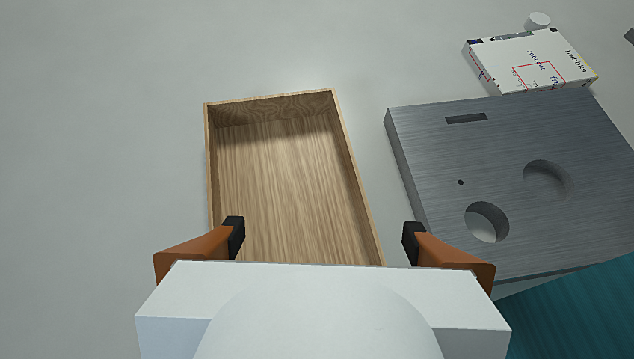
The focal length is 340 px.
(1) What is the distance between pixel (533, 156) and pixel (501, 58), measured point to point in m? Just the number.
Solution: 0.111
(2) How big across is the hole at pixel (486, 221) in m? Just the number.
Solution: 0.030
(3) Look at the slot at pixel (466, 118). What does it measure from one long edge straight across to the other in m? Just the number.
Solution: 0.007
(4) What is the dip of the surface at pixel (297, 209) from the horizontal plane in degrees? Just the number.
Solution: 0
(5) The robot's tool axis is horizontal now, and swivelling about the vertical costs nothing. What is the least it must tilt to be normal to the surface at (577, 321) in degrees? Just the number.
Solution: 0
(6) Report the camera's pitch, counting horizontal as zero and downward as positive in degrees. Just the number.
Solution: 61
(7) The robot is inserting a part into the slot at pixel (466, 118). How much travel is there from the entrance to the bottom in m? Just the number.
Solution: 0.005
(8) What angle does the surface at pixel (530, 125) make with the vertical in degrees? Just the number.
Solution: 90
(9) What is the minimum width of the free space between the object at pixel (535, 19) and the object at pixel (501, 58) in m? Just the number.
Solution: 0.007
